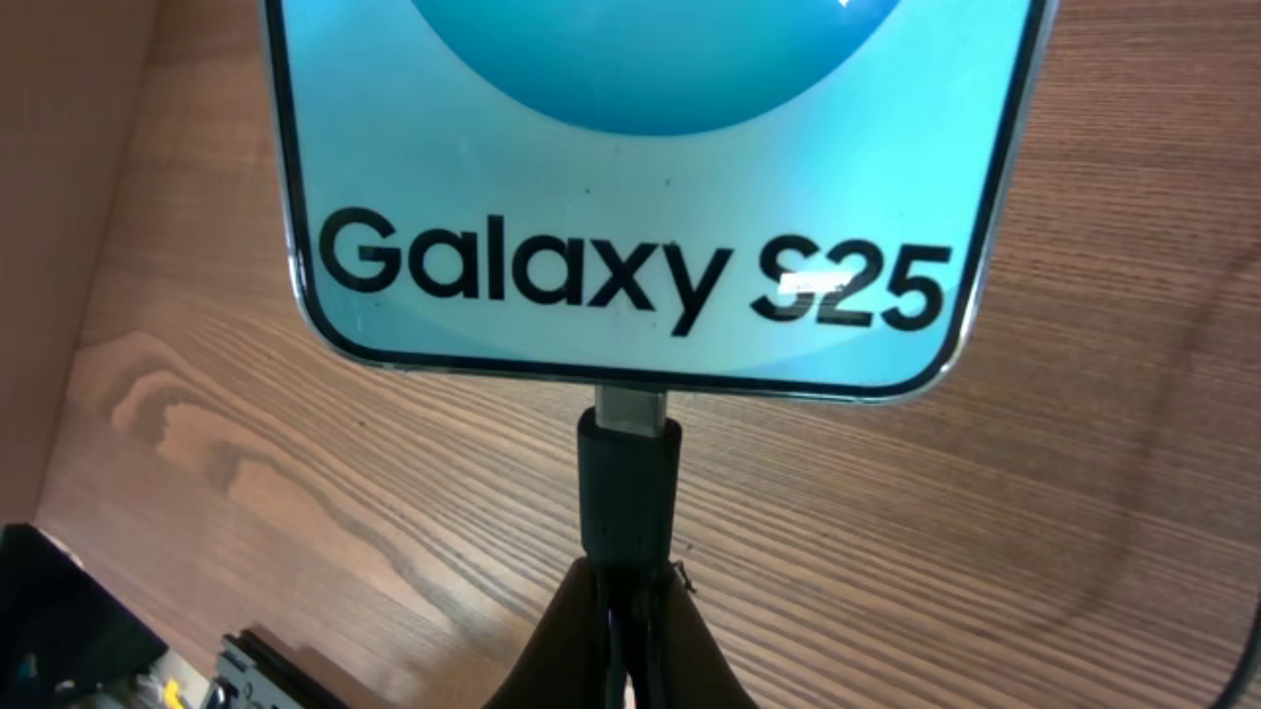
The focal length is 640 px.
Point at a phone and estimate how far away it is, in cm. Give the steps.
Pixel: (637, 193)
Opposite edges: (286, 200), (1001, 200)
Apparent size = 1001 − 286 = 715 px
Actual size ≈ 6.5 cm
Distance = focal length × actual size / apparent size = 640 × 6.5 / 715 = 5.8 cm
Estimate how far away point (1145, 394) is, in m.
0.247
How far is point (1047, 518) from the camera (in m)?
0.256
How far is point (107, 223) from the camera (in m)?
0.682
